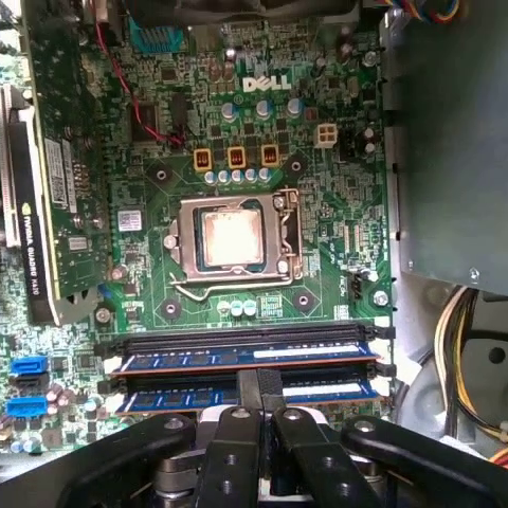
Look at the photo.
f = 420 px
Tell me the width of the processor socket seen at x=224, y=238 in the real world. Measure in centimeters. 5.1 centimeters
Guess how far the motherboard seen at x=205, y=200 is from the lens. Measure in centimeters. 23.0 centimeters
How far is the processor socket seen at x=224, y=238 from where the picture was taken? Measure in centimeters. 23.0 centimeters
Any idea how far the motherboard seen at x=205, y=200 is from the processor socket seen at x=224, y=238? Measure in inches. 0.9 inches
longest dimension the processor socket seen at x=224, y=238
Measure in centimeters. 7.3 centimeters
